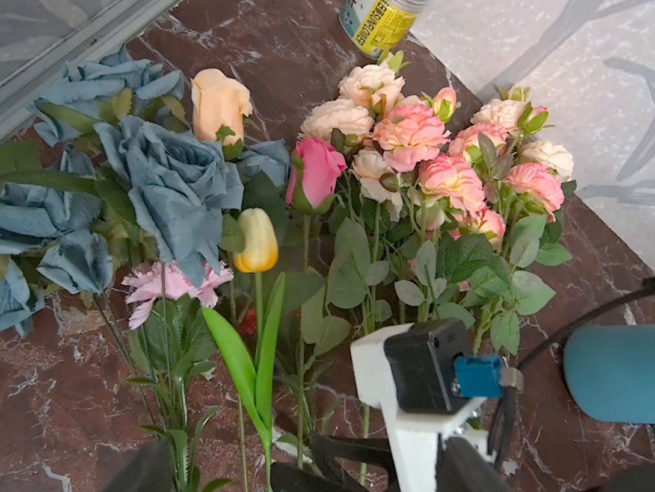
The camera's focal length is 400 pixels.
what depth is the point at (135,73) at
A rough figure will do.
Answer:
~0.26 meters.
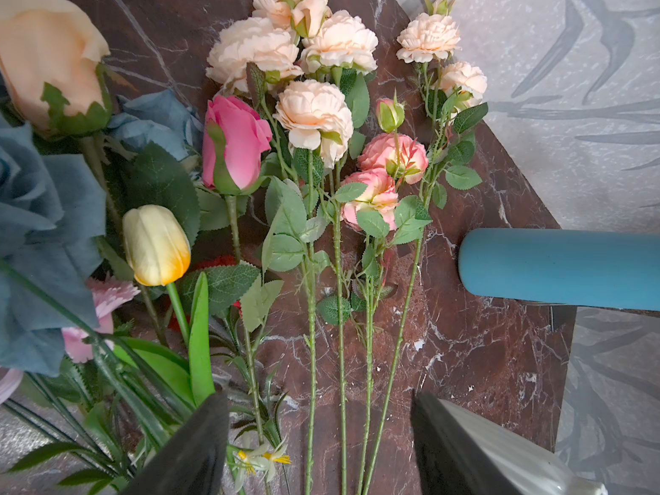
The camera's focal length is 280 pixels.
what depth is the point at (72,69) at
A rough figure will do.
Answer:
~0.12 meters.
